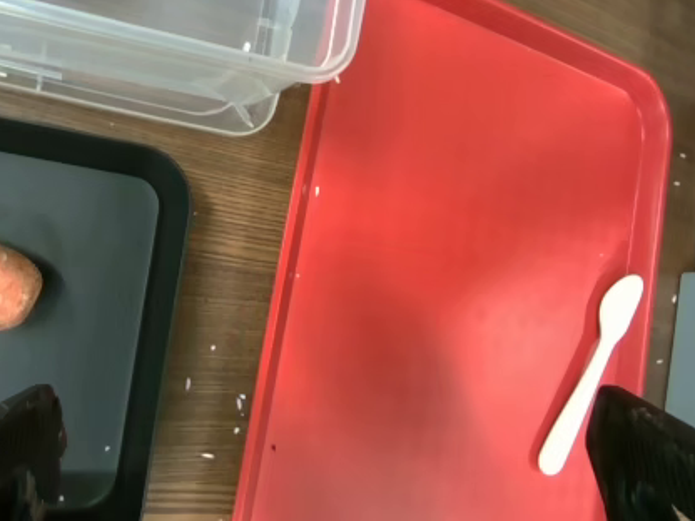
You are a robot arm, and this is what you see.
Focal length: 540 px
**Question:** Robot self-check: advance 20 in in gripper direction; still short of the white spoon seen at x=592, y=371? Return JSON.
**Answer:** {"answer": false}

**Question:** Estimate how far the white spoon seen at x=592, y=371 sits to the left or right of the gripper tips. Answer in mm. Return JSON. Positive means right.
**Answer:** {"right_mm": 191}

